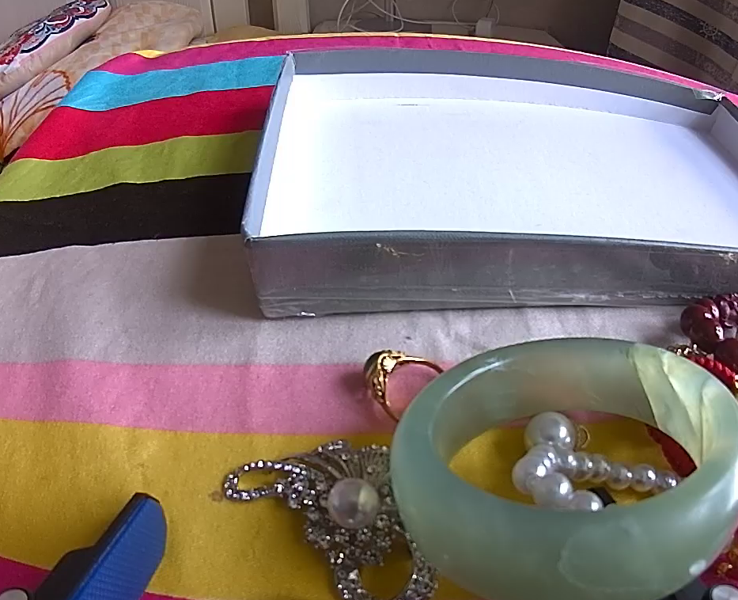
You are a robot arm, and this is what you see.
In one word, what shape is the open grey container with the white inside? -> Rectangular
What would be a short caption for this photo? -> Jewellery laid out on striped fabric
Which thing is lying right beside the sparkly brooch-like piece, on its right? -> The pale green bangle is right beside it.
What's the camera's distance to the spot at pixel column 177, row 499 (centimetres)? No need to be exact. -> 11cm
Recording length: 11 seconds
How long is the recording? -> The recording is 11 seconds long.
